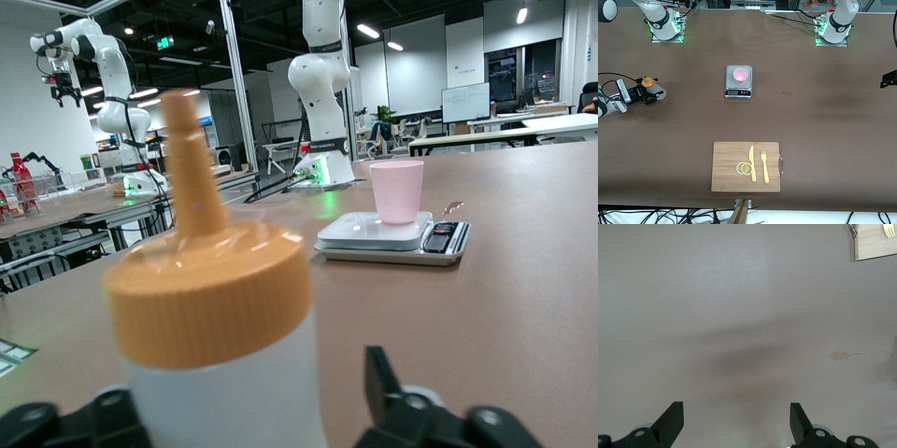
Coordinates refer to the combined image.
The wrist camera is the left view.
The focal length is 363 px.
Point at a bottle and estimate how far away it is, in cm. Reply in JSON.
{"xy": [225, 375], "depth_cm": 8.2}
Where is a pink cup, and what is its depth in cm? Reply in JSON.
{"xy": [397, 189], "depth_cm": 49.9}
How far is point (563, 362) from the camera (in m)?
0.258
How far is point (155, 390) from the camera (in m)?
0.085
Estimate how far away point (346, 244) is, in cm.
49.4
